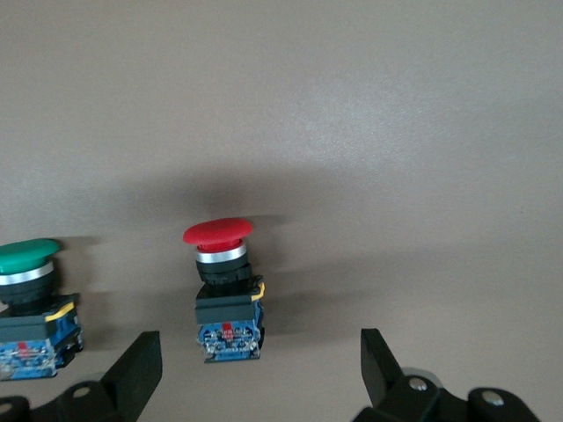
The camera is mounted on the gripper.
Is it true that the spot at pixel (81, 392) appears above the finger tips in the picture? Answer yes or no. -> No
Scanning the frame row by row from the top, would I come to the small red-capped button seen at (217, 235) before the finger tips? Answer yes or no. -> Yes
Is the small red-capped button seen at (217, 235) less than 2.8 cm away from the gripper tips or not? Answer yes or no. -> No
